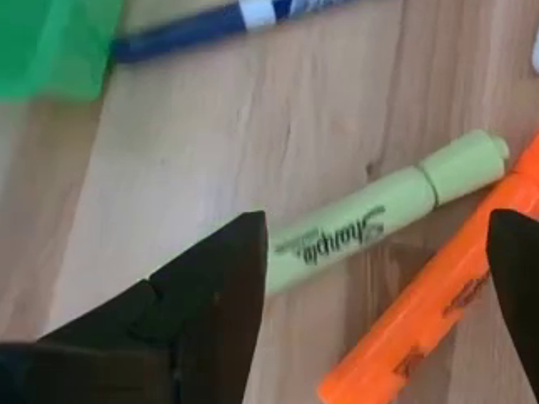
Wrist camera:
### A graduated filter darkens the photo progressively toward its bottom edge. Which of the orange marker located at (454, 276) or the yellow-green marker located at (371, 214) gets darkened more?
the orange marker

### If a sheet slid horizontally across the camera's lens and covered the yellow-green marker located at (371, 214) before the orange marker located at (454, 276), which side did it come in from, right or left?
left

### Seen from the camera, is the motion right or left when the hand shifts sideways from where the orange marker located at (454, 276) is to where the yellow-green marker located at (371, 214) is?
left

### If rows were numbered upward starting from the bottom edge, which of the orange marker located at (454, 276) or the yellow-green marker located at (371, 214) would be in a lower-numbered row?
the orange marker

